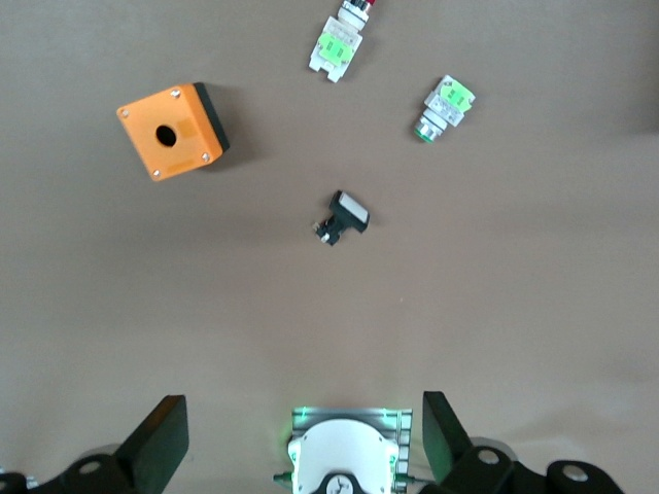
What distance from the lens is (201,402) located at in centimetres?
65.3

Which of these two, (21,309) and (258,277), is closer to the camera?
(258,277)

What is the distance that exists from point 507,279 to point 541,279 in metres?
0.044

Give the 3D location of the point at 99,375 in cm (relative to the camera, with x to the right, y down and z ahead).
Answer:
(-37.4, 19.8, 63.4)

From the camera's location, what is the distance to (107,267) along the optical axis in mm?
540

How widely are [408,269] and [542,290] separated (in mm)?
182

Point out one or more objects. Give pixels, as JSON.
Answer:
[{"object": "red cap", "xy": [369, 3]}]

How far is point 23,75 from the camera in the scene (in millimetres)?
431

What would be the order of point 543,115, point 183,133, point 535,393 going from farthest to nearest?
point 535,393 → point 543,115 → point 183,133

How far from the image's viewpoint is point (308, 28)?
1.311 feet

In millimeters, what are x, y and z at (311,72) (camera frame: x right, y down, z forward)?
(-22, -188, 418)

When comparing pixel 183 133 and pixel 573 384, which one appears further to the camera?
pixel 573 384

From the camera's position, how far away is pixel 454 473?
9.9 cm

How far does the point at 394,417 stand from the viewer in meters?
0.647

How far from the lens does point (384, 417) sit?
64.7 cm

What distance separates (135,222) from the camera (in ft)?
1.663

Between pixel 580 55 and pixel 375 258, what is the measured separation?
30.8 centimetres

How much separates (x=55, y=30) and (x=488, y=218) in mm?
518
